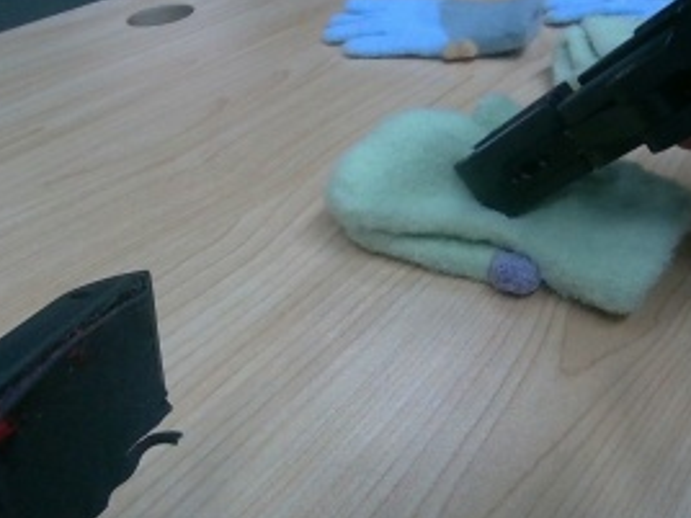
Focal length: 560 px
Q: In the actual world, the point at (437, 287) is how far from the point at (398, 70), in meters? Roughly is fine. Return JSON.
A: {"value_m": 0.17}
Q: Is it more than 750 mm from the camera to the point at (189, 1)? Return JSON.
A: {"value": false}
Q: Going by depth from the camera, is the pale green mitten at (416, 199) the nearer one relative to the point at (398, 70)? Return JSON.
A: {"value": true}
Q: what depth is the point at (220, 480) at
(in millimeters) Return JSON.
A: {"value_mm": 136}
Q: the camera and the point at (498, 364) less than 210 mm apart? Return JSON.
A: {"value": true}
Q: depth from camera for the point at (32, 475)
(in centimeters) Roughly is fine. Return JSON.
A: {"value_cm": 7}
